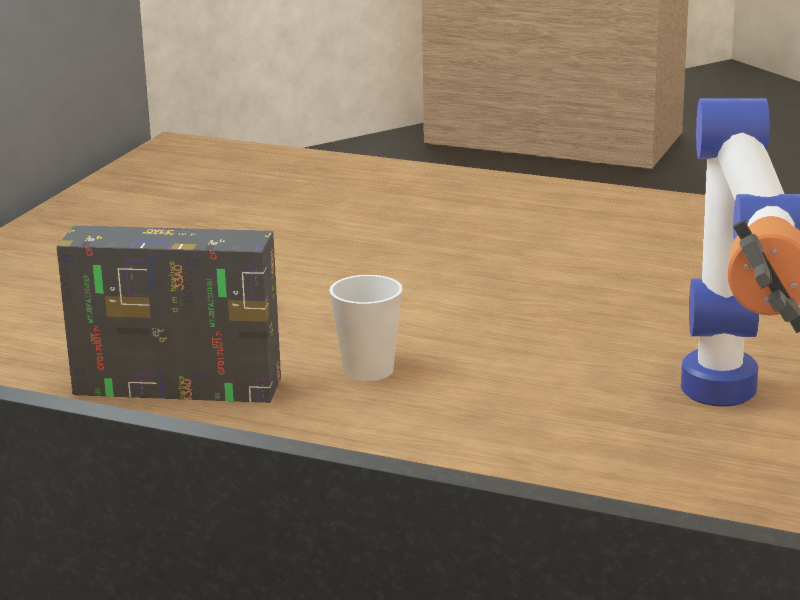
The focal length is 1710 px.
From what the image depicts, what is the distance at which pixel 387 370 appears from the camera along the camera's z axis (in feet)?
6.05

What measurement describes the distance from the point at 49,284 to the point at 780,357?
2.891 feet

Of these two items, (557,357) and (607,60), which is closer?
(557,357)

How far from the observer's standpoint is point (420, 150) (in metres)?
5.17

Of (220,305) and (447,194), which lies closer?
(220,305)

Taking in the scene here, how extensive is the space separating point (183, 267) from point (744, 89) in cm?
421.3

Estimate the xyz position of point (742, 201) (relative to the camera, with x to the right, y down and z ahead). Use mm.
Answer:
(328, -94, 1639)

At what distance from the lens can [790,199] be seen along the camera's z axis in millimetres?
1638

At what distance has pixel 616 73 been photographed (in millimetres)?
4899

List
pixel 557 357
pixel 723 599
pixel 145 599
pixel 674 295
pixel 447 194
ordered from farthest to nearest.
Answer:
pixel 447 194 → pixel 674 295 → pixel 557 357 → pixel 145 599 → pixel 723 599

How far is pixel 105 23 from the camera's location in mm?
2512

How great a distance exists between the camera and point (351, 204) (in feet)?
7.67

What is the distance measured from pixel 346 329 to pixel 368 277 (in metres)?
0.07

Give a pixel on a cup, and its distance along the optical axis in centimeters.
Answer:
[367,324], 180.5 centimeters

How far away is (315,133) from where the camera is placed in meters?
5.22

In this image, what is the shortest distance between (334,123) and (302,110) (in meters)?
0.12

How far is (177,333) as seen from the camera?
1778 millimetres

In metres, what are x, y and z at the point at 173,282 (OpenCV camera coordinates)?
(-0.232, -0.018, 1.755)
